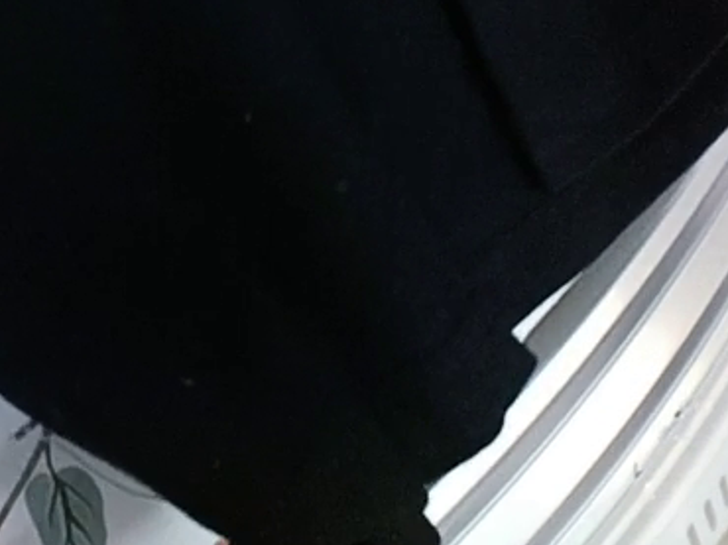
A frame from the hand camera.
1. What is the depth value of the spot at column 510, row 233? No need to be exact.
Looks like 16 centimetres.
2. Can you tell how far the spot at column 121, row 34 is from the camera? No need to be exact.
Looks like 11 centimetres.
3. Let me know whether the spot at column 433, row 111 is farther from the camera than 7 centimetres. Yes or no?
Yes.
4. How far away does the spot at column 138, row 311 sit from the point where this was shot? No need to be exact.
The camera is 11 centimetres from the spot at column 138, row 311.
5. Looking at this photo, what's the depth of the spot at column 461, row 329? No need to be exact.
The camera is 15 centimetres from the spot at column 461, row 329.
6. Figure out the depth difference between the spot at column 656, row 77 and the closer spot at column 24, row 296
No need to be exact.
That's about 7 centimetres.
